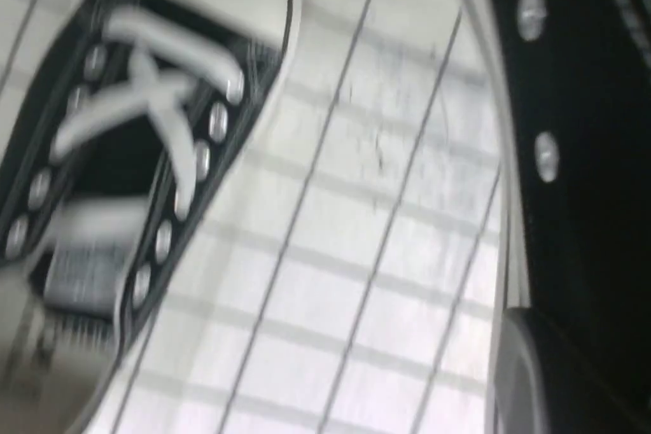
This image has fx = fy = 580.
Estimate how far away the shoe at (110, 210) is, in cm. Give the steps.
True size: about 7.5 cm
Edge pixels: (2, 161), (186, 244)
Size in pixels = sqrt((186 - 2)^2 + (244 - 161)^2) = 202 px
Depth = focal length * true size / size in pixels = 580 * 7.5 / 202 = 21.5 cm
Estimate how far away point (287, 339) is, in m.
0.287
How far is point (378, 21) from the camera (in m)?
0.294
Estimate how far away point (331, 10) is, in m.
0.289
